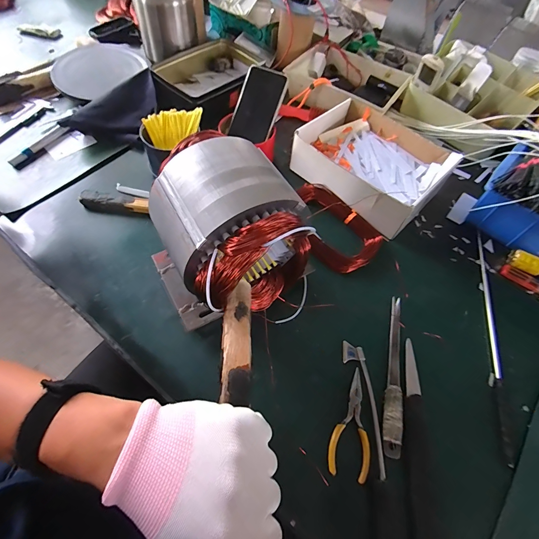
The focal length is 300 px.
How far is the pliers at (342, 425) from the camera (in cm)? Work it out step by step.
Edge pixels: (358, 367), (358, 483)
Actual size across the line of sight: about 14.0 cm
Size in pixels = 483 - 367 = 116 px
Depth = focal length * actual size / size in pixels = 300 * 14.0 / 116 = 36.2 cm
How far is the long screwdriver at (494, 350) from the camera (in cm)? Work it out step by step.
Edge pixels: (477, 233), (513, 468)
Actual size across the line of sight: about 34.4 cm
Size in pixels = sqrt((513 - 477)^2 + (468 - 233)^2) = 238 px
Depth = focal length * actual size / size in pixels = 300 * 34.4 / 238 = 43.4 cm
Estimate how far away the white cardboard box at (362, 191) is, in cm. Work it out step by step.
Edge pixels: (307, 122), (424, 207)
Actual size across the line of sight: about 26.2 cm
Size in pixels = sqrt((424 - 307)^2 + (207 - 122)^2) = 145 px
Depth = focal length * actual size / size in pixels = 300 * 26.2 / 145 = 54.2 cm
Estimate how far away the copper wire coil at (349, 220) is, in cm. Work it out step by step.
Edge pixels: (297, 190), (375, 255)
Actual size across the line of sight: about 17.1 cm
Size in pixels = sqrt((375 - 297)^2 + (255 - 190)^2) = 102 px
Depth = focal length * actual size / size in pixels = 300 * 17.1 / 102 = 50.3 cm
